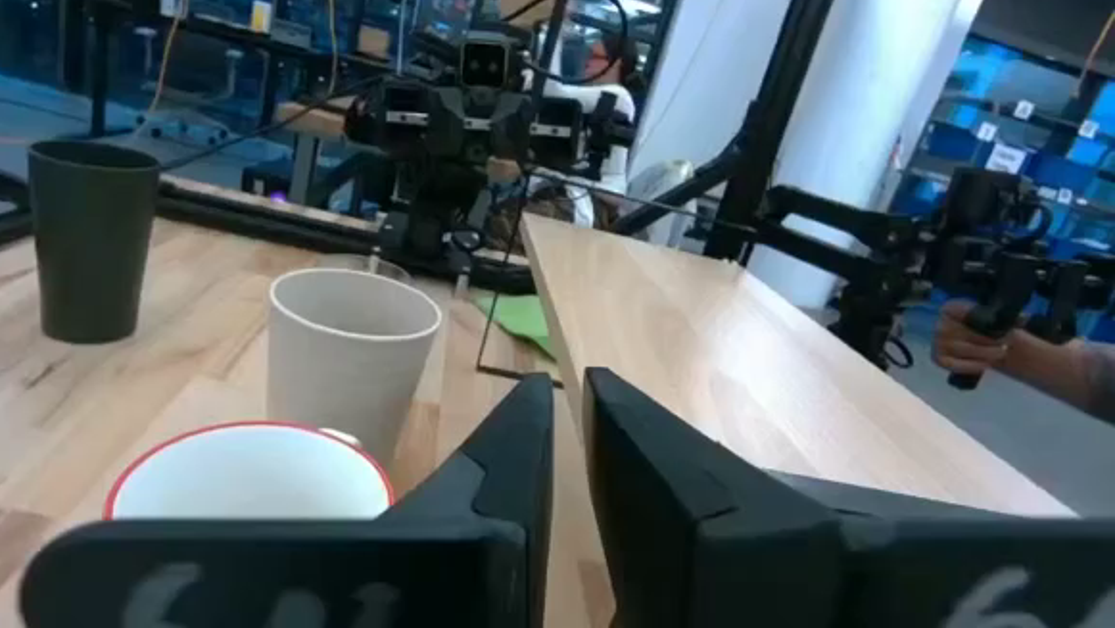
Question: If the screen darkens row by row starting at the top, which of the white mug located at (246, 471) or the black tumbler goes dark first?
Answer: the black tumbler

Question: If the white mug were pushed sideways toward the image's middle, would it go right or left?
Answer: right

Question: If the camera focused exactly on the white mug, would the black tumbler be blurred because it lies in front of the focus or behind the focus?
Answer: behind the focus

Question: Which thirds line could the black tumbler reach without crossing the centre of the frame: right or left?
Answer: left

